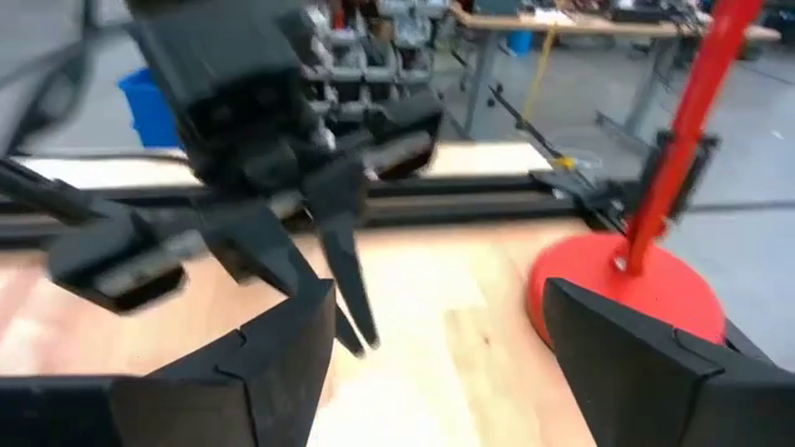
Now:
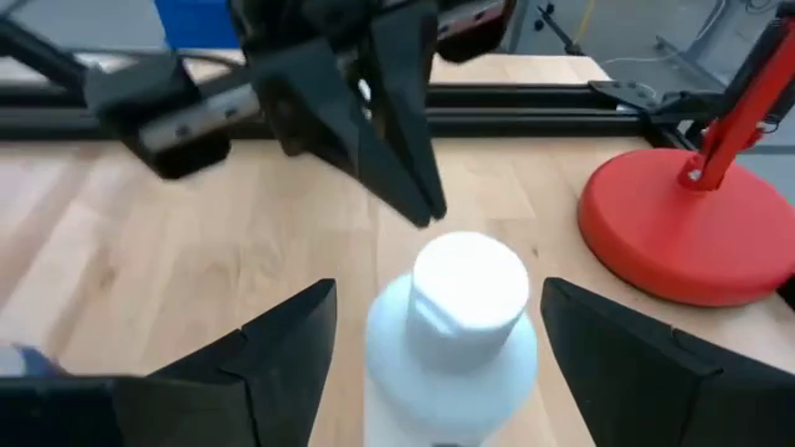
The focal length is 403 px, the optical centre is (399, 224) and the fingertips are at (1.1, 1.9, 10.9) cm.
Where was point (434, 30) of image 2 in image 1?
[361, 176]
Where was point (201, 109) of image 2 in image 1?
[157, 252]
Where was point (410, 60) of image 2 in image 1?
[341, 205]
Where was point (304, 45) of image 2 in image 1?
[246, 205]
